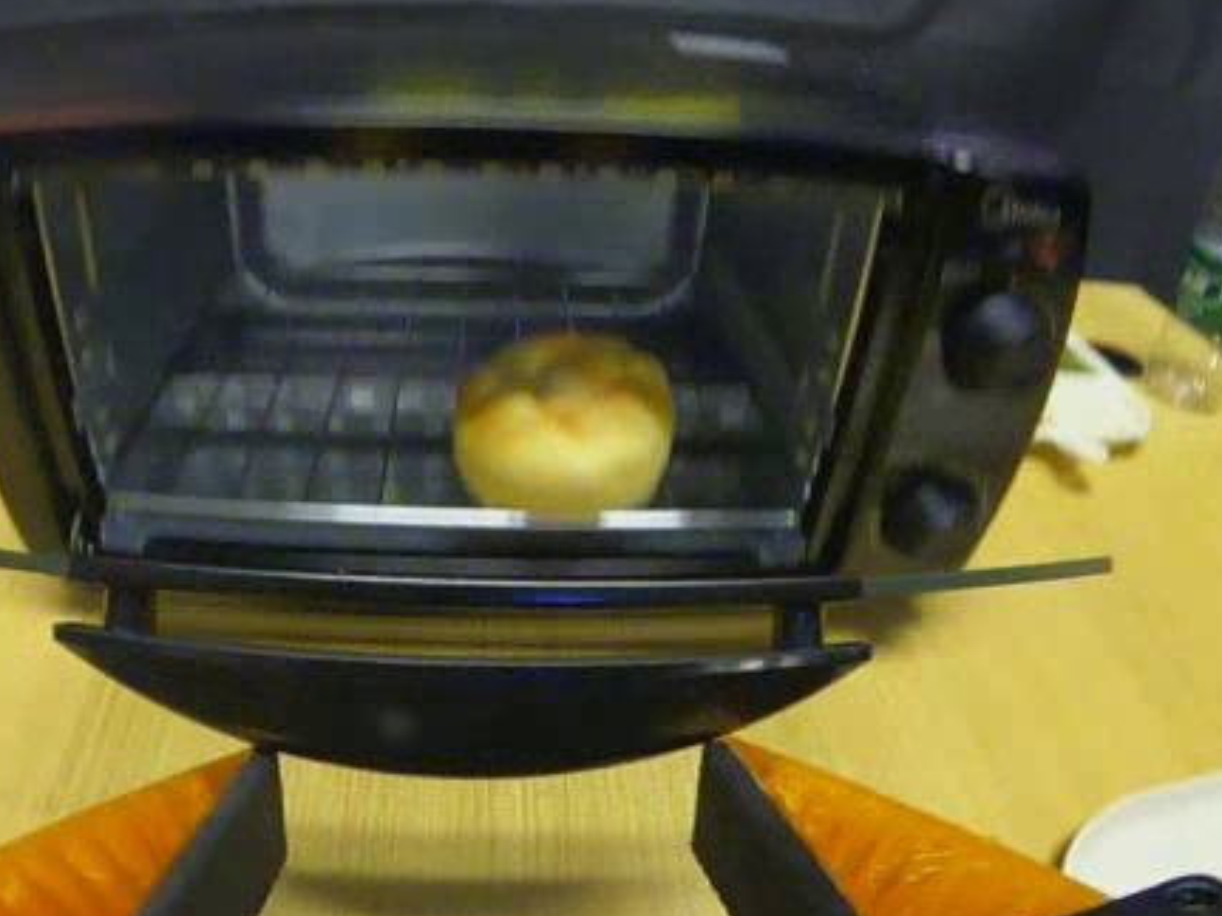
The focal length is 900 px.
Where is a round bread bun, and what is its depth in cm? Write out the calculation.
Position in the image: (571, 409)
Edge pixels: (455, 423), (673, 423)
Apparent size = 673 - 455 = 218 px
Physical size: about 6.6 cm
Distance = focal length * physical size / apparent size = 900 * 6.6 / 218 = 27.2 cm
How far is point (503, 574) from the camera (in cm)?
27.7
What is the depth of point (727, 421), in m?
0.329
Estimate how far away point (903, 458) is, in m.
0.245
